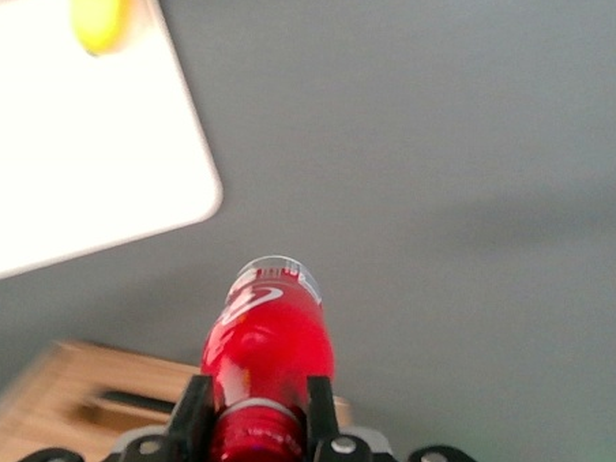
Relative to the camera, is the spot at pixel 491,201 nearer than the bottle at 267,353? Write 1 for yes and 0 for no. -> 0
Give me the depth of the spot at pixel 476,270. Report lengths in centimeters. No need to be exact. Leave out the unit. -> 59
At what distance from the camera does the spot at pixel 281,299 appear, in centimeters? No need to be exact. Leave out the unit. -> 19
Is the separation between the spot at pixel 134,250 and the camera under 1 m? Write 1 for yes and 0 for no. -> 1
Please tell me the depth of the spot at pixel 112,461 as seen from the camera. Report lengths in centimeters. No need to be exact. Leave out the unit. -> 11
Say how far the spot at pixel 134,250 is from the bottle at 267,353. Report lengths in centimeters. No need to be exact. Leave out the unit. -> 45
